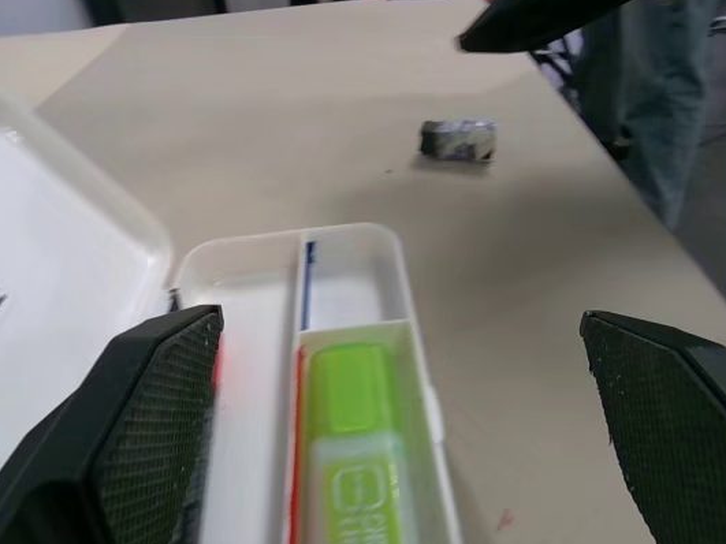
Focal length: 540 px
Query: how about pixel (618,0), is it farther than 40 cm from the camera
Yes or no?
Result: no
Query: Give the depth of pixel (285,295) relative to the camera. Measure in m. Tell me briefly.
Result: From the lens, pixel (285,295) is about 0.209 m away.
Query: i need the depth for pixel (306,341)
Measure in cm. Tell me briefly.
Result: Pixel (306,341) is at a depth of 17.2 cm.
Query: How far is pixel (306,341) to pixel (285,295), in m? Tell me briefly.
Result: Measured point to point, pixel (306,341) and pixel (285,295) are 0.041 m apart.
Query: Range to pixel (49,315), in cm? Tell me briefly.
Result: From the lens, pixel (49,315) is about 15.9 cm away.
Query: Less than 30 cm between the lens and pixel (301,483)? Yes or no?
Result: yes
